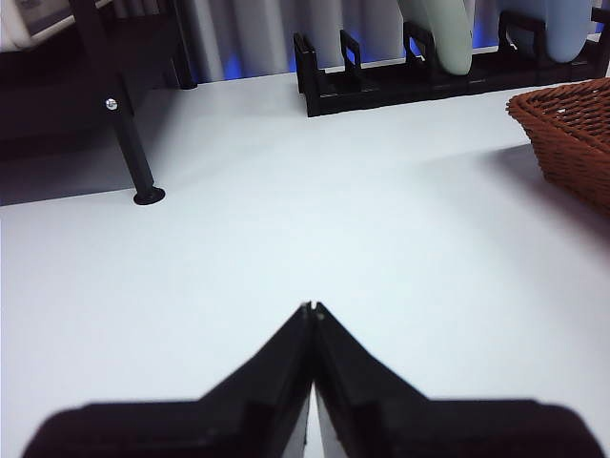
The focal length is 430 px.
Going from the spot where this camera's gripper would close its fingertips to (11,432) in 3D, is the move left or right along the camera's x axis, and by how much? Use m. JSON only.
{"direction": "left", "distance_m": 0.155}

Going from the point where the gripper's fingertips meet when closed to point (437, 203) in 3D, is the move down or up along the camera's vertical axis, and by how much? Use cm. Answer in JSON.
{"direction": "up", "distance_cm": 4.9}

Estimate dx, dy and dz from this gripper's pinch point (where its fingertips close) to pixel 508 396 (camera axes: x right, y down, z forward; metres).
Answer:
(0.098, 0.057, 0.086)

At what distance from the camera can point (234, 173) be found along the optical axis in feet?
1.465

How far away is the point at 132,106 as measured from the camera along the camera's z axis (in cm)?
37.7

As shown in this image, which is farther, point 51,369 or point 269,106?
point 269,106

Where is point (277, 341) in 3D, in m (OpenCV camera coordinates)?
(-0.008, 0.026, 0.103)

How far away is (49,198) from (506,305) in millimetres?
420

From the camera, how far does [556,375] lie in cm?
22.6

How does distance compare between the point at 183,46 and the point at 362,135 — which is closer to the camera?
the point at 362,135

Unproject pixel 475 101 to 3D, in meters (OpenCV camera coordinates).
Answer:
(0.208, -0.163, 0.555)

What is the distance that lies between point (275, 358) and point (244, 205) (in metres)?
0.306

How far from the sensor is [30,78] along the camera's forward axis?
35.0 cm

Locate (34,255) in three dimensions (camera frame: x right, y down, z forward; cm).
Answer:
(-22.5, 2.1, 35.2)

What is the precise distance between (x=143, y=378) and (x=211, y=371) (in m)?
0.038

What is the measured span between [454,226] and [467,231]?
11 millimetres

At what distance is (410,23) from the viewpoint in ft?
1.960

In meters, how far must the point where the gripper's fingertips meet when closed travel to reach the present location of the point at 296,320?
0.018

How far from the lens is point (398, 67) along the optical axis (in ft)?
2.087

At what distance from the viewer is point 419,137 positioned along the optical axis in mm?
481

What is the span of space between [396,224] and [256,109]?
339 millimetres

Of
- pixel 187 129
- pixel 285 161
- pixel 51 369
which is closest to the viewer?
pixel 51 369

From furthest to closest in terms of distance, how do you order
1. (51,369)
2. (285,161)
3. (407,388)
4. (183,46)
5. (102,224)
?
(183,46) → (285,161) → (102,224) → (51,369) → (407,388)

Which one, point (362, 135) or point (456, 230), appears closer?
point (456, 230)

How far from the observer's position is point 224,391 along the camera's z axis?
0.080m

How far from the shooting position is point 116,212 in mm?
399

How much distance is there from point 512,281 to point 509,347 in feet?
0.186
